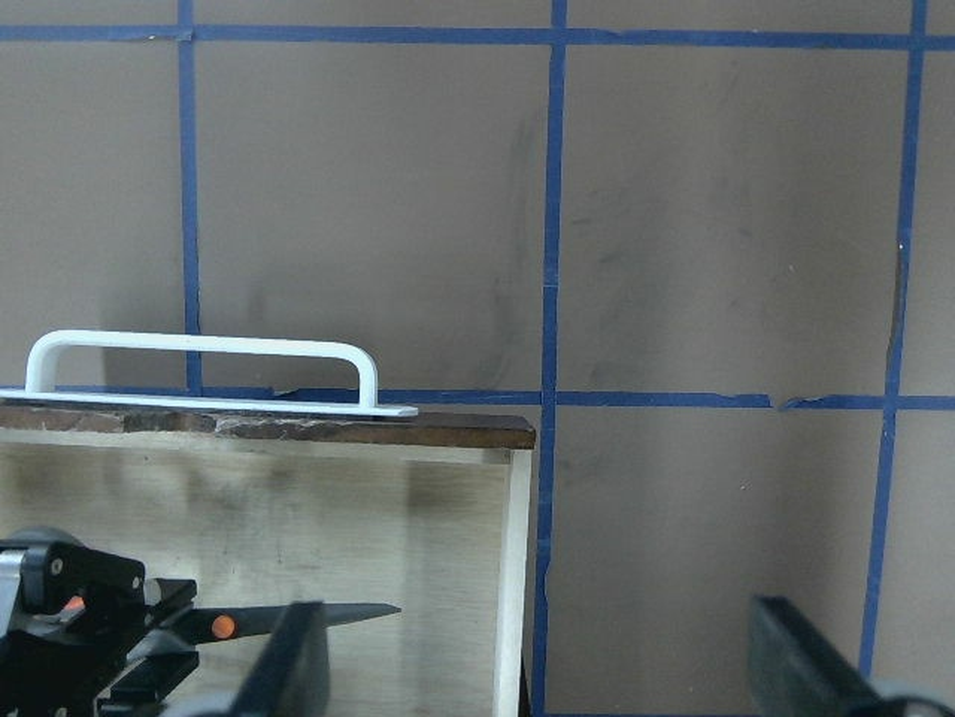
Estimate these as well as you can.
Query: Would a 400 millimetres advance of the TCP along its approach vector fall short of the white handle at (45, 354)? Yes or no?
Result: No
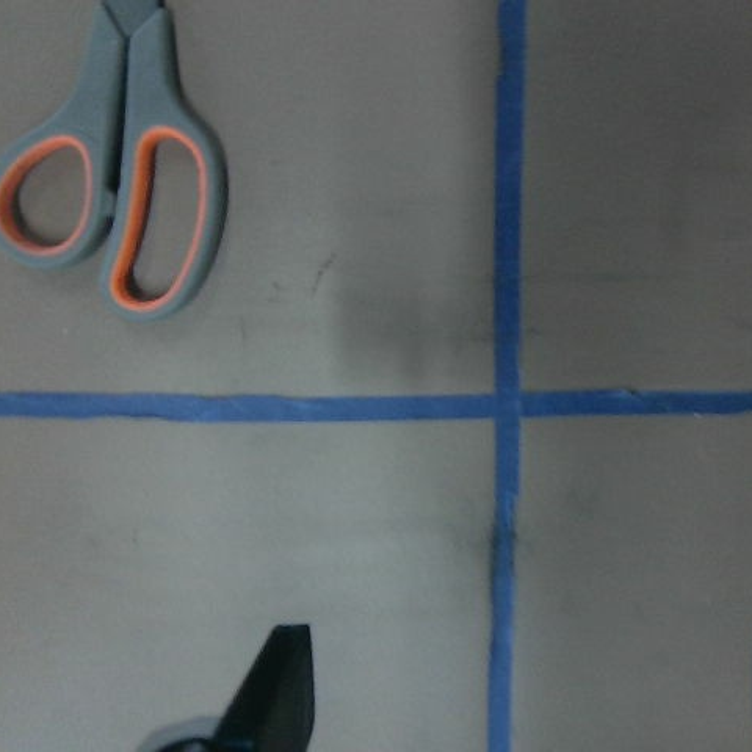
Query: Would a 200 millimetres advance of the TCP along its approach vector fall short of the handle at (160, 116)? Yes or no?
Result: No
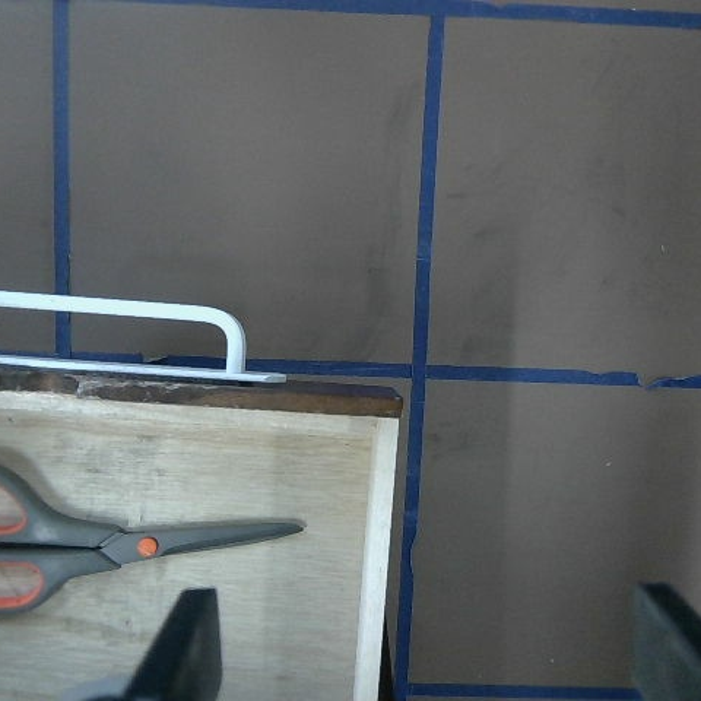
Query: Would a 78 millimetres advance of the TCP along its approach vector fall short of the blade at (135, 546)? Yes or no?
Result: Yes
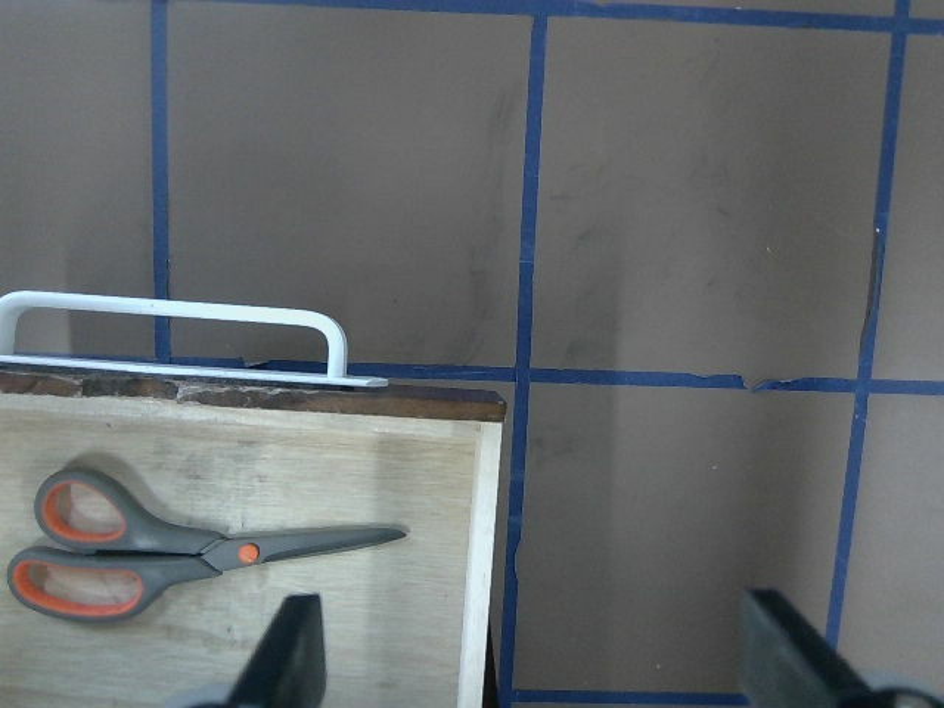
Query: Would a 100 millimetres advance of the TCP along its approach vector fall short of the handle at (61, 583)? Yes or no?
Result: Yes
